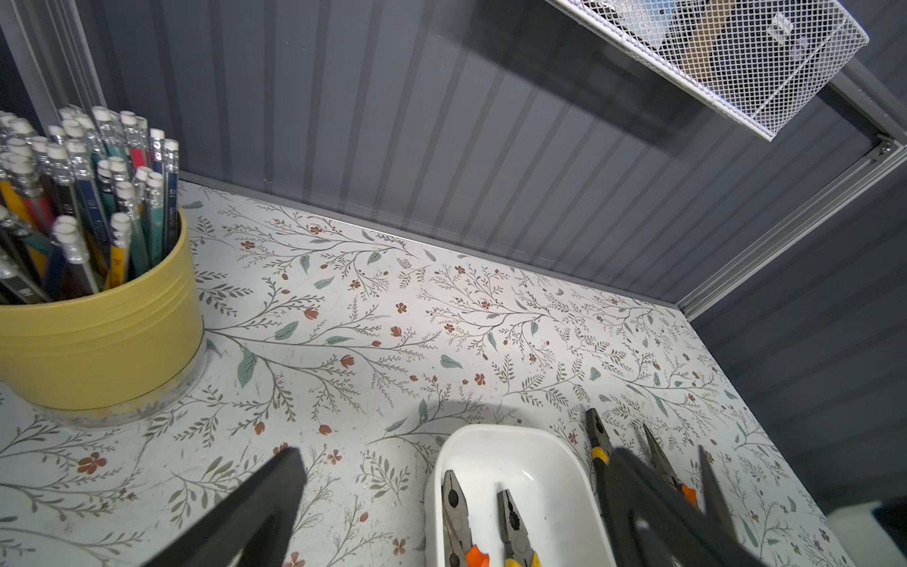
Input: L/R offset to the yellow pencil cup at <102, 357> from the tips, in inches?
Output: 8.5 in to the left to line up with the yellow pencil cup at <102, 357>.
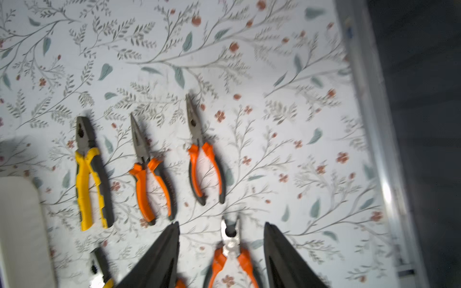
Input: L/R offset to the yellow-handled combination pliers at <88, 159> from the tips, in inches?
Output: 8.6 in to the left to line up with the yellow-handled combination pliers at <88, 159>.
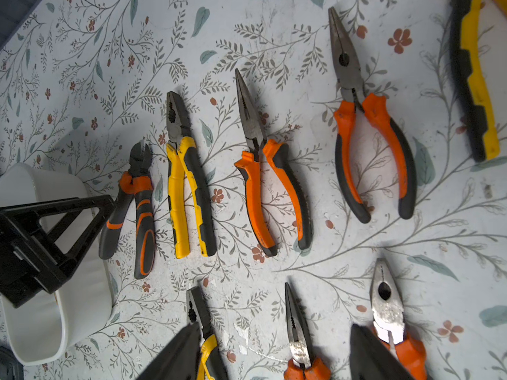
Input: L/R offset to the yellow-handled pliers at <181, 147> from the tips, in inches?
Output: 4.2 in to the left to line up with the yellow-handled pliers at <181, 147>.
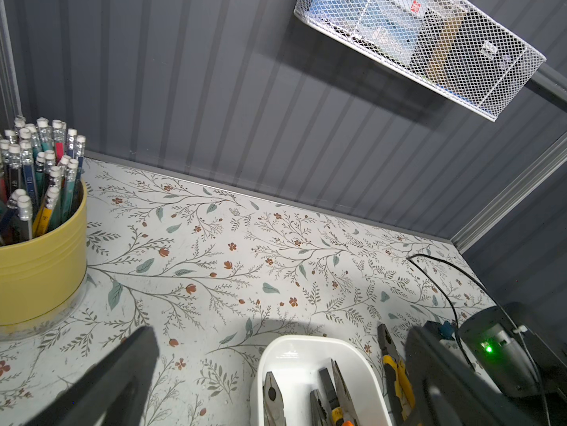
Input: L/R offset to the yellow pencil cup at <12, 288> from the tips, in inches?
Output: 9.1 in to the left to line up with the yellow pencil cup at <12, 288>.
